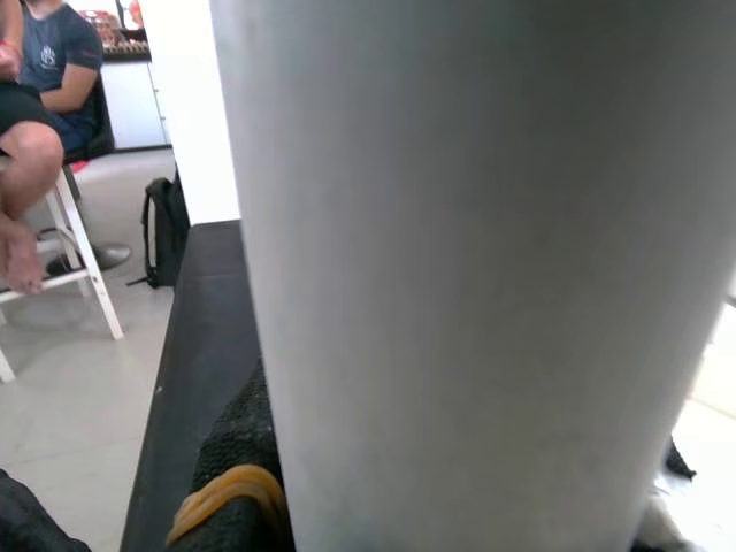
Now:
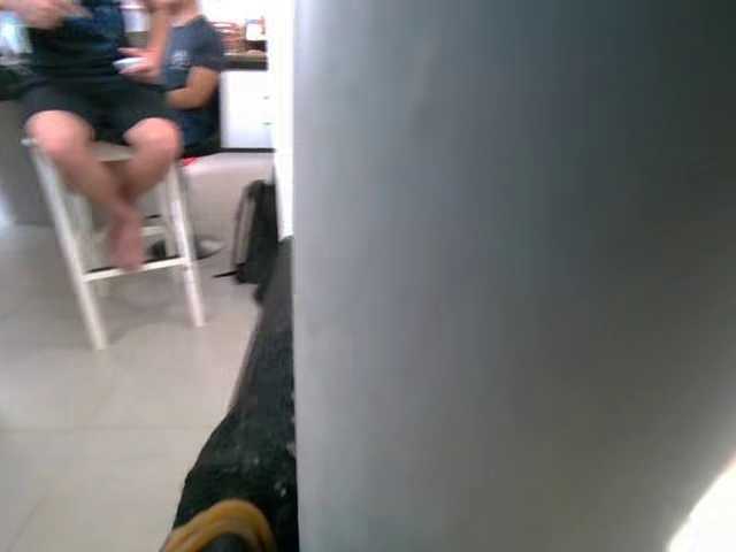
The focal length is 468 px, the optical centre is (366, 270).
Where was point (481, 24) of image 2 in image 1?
out of view
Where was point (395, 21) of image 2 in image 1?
out of view
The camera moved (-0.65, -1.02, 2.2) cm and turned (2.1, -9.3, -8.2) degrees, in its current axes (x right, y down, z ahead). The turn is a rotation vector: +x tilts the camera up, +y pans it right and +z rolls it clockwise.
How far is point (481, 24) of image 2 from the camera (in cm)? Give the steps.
Match in image 1: out of view, so can't triangulate
Depth ≈ 3.1 cm
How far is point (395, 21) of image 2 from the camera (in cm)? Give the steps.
Match in image 1: out of view, so can't triangulate
Depth ≈ 3.4 cm
